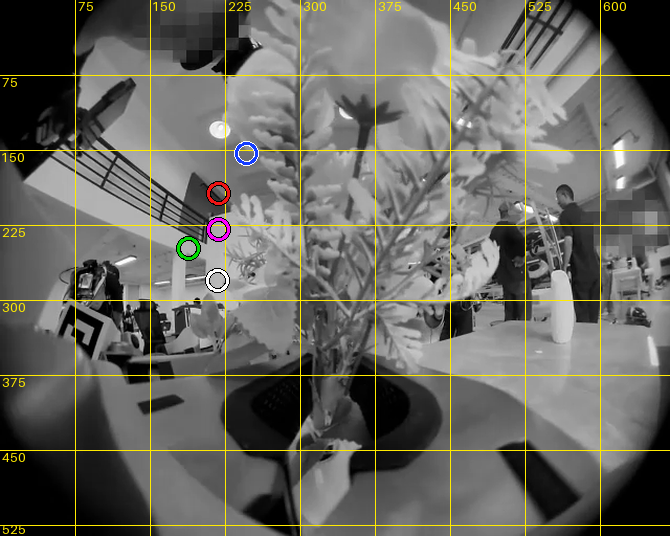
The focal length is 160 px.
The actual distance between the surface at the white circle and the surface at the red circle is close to 3.18 metres.
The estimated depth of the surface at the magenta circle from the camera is 3.75 metres.
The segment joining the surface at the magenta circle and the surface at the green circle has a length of 0.96 metres.
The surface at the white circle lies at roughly 3.53 metres from the camera.
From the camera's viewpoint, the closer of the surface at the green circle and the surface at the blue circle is the surface at the green circle.
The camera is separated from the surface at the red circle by 4.37 metres.
